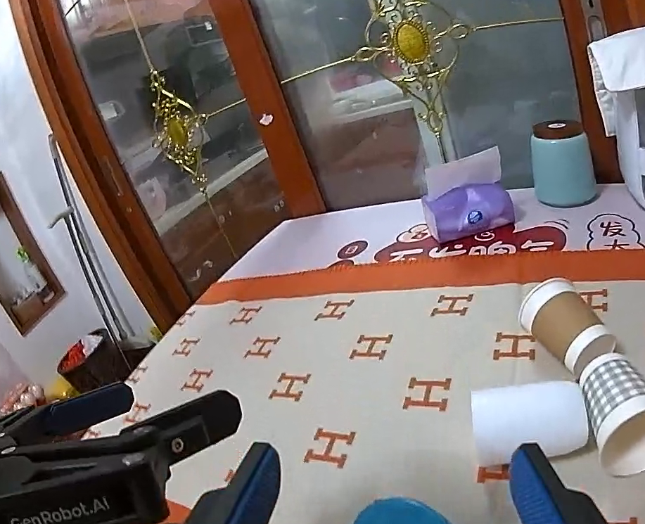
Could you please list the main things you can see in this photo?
There are paper cups, a pack of tissues, a lidded canister, a patterned cloth on a table, glass-paned doors and parts of a gripper.
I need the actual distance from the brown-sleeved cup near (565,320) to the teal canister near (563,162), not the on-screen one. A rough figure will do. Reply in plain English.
Taking depth into account, the brown-sleeved cup near (565,320) and the teal canister near (563,162) are 380 mm apart.
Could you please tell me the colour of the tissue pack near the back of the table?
The tissue pack is purple.
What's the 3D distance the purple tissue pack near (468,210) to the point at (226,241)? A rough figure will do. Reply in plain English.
Taking depth into account, the purple tissue pack near (468,210) and the point at (226,241) are 854 mm apart.
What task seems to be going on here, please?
It looks as though the gripper is being used to handle or gather the items lying on the table.
